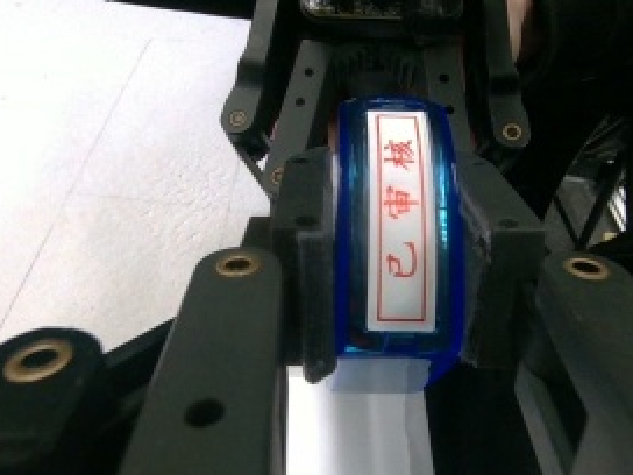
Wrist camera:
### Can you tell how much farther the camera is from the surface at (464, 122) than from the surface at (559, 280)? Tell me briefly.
That's about 6.8 cm.

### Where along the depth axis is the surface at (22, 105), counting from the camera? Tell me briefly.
Roughly 35.0 cm from the viewpoint.

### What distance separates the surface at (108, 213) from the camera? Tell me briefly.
That's 29.6 cm.

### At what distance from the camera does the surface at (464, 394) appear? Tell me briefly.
Depth: 24.6 cm.

